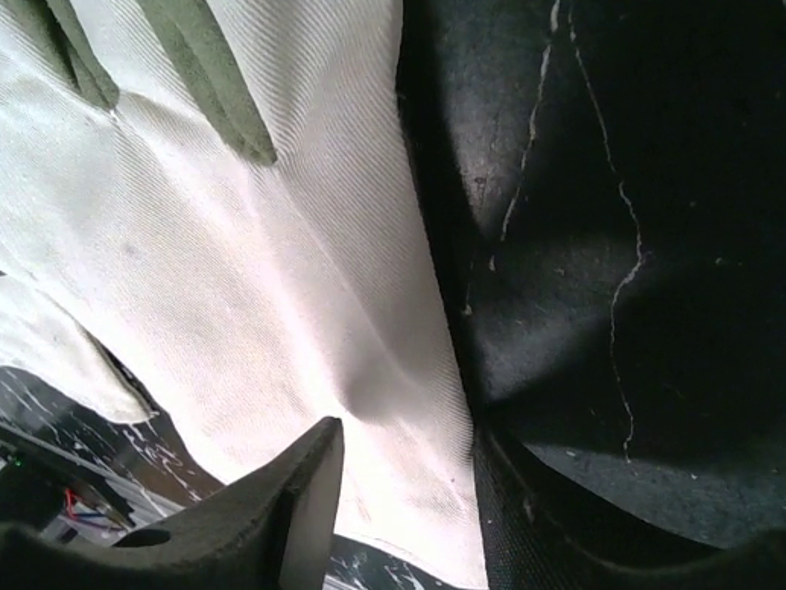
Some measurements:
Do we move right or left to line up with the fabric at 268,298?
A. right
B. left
B.
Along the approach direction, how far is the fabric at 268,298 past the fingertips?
1.6 centimetres
